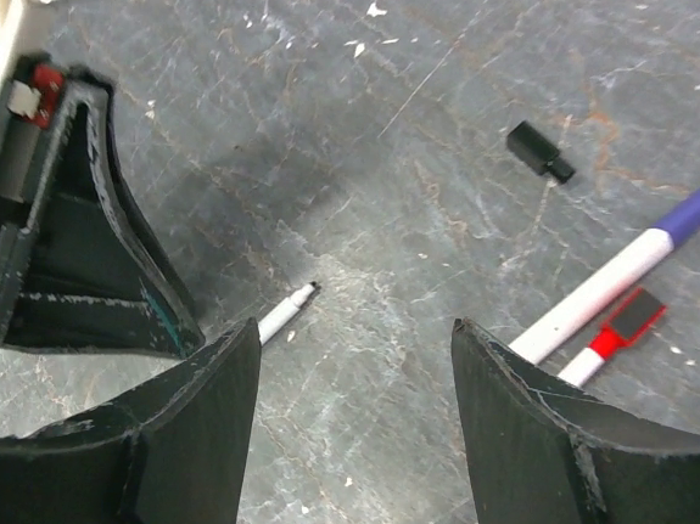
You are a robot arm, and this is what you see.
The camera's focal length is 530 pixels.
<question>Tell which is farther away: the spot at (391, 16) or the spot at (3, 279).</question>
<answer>I think the spot at (391, 16).</answer>
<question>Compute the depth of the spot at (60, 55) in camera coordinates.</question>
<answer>Its depth is about 34.5 cm.</answer>
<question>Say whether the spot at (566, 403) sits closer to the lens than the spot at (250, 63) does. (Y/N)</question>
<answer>Y</answer>
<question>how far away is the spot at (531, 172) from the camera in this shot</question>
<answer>Roughly 24.8 cm.</answer>
